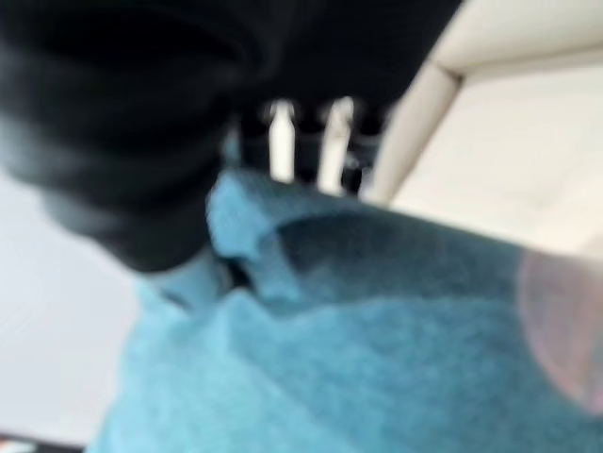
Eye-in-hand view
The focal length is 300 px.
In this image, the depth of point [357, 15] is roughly 2.5 inches.
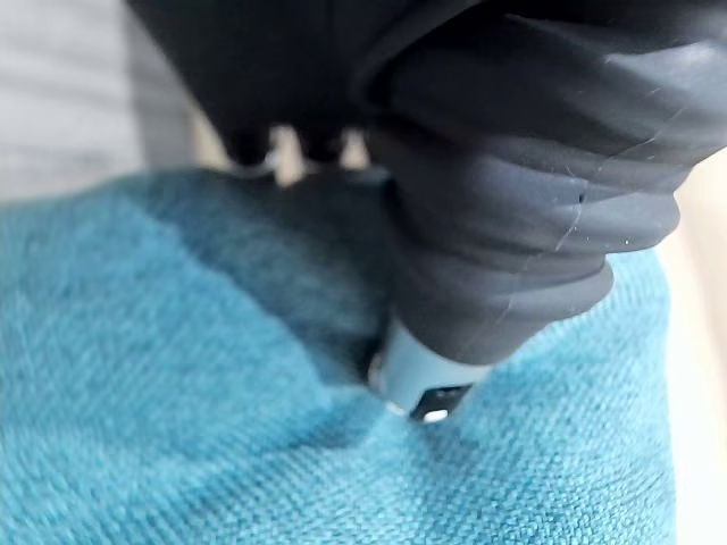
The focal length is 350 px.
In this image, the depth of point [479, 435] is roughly 4.0 inches.
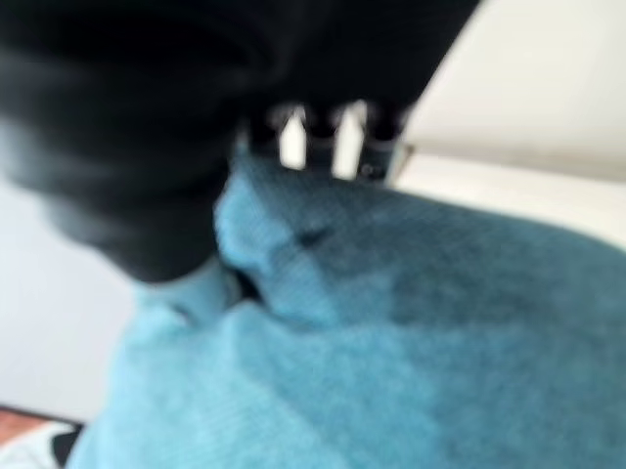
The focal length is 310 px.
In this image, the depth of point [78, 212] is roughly 2.7 inches.
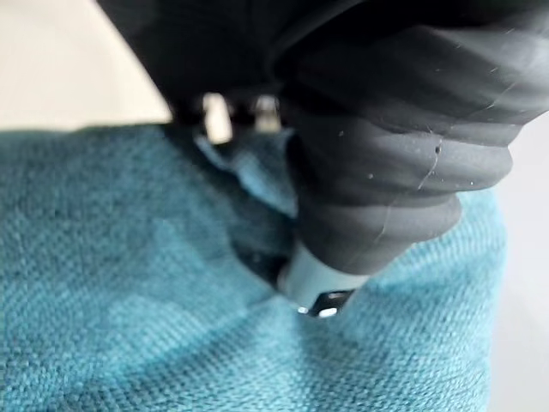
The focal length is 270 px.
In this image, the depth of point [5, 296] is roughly 3.5 inches.
